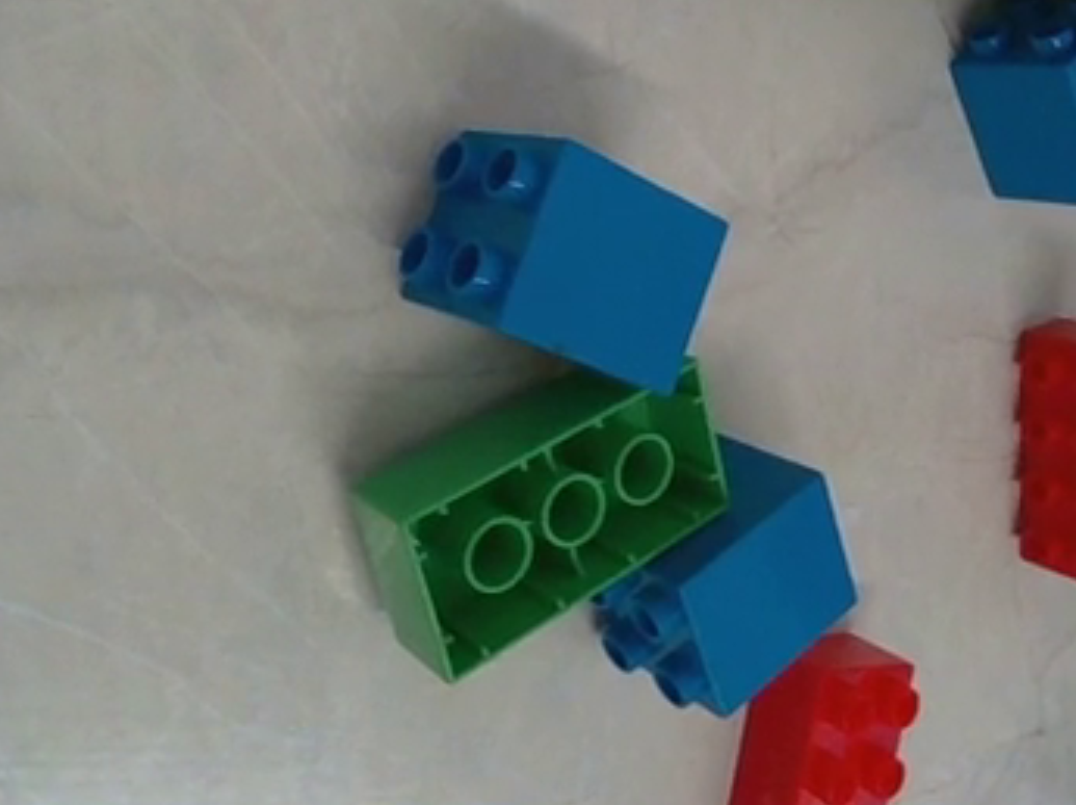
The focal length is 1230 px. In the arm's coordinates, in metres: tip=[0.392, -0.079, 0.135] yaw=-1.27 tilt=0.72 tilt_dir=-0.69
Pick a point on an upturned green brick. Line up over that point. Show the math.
Upturned green brick: at (534, 516)
Where the gripper would land: (104, 415)
Error right in the image ~ 0.065 m
Error up in the image ~ -0.022 m
Image right, in the arm's axes = (cos(yaw), sin(yaw)) = (cos(-1.27), sin(-1.27)) = (0.296, -0.955)
Image up, in the arm's axes = (-sin(yaw), cos(yaw)) = (0.955, 0.296)
Move = error right * image right + error up * image up = 0.065 * (0.296, -0.955) + (-0.022) * (0.955, 0.296) = (-0.002, -0.069) m
Goal = tip + move = (0.392, -0.079) + (-0.002, -0.069) = (0.390, -0.148) m
Distance to move = sqrt((-0.002)**2 + (-0.069)**2) = 0.069 m
Already lined up (within 0.02 m)? 0.069 >= 0.02, so no
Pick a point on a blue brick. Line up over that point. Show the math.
Blue brick: at (566, 251)
Where the gripper would land: (104, 415)
Error right in the image ~ 0.062 m
Error up in the image ~ 0.024 m
Image right, in the arm's axes = (cos(yaw), sin(yaw)) = (cos(-1.27), sin(-1.27)) = (0.296, -0.955)
Image up, in the arm's axes = (-sin(yaw), cos(yaw)) = (0.955, 0.296)
Move = error right * image right + error up * image up = 0.062 * (0.296, -0.955) + 0.024 * (0.955, 0.296) = (0.041, -0.052) m
Goal = tip + move = (0.392, -0.079) + (0.041, -0.052) = (0.433, -0.131) m
Distance to move = sqrt(0.041**2 + (-0.052)**2) = 0.066 m
Already lined up (within 0.02 m)? 0.066 >= 0.02, so no
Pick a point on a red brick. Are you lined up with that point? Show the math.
Red brick: at (818, 790)
Where the gripper would land: (104, 415)
Error right in the image ~ 0.141 m
Error up in the image ~ -0.099 m
Image right, in the arm's axes = (cos(yaw), sin(yaw)) = (cos(-1.27), sin(-1.27)) = (0.296, -0.955)
Image up, in the arm's axes = (-sin(yaw), cos(yaw)) = (0.955, 0.296)
Move = error right * image right + error up * image up = 0.141 * (0.296, -0.955) + (-0.099) * (0.955, 0.296) = (-0.053, -0.164) m
Goal = tip + move = (0.392, -0.079) + (-0.053, -0.164) = (0.339, -0.243) m
Distance to move = sqrt((-0.053)**2 + (-0.164)**2) = 0.172 m
Lined up (within 0.02 m)? 0.172 >= 0.02, so no
